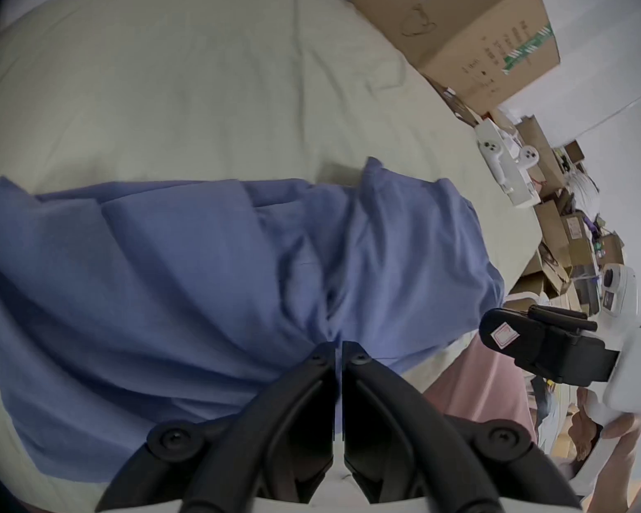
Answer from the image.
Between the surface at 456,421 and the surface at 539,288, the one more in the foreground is the surface at 456,421.
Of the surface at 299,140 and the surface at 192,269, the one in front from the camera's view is the surface at 192,269.
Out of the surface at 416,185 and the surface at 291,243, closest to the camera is the surface at 291,243.
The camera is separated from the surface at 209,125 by 6 inches.
